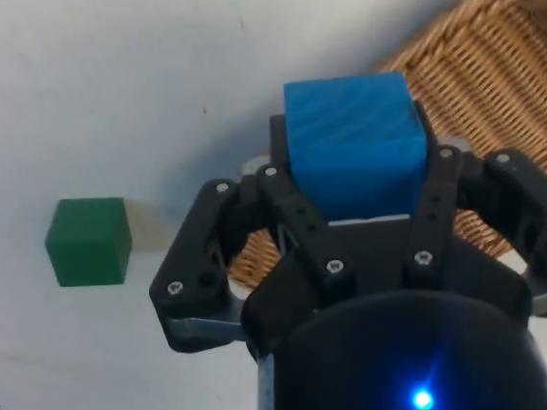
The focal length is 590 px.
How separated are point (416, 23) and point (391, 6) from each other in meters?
0.021

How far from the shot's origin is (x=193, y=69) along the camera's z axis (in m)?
0.403

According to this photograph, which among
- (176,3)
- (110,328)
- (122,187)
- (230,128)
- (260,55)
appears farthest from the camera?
(110,328)

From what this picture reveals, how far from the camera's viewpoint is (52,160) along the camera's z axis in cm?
44.5

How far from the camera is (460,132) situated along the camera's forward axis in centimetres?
43.0

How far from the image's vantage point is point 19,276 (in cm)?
52.0

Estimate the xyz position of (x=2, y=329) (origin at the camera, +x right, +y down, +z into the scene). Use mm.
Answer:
(-258, 119, 565)

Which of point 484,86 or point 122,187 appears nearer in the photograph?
point 484,86

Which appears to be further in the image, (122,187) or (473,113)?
(122,187)

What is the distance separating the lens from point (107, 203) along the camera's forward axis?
0.465m

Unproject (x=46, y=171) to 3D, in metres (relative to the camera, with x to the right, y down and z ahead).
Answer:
(-0.172, -0.025, 0.451)

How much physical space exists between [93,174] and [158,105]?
82 millimetres

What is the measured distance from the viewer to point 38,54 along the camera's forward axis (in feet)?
1.288

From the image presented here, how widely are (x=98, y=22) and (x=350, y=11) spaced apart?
0.161 meters

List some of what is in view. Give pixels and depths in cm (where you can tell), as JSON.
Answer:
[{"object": "blue cube", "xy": [353, 144]}, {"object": "basket", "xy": [495, 83], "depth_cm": 40.9}]

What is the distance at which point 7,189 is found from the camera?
18.13 inches

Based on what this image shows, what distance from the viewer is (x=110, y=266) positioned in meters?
0.448

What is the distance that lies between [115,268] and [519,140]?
31.8 cm
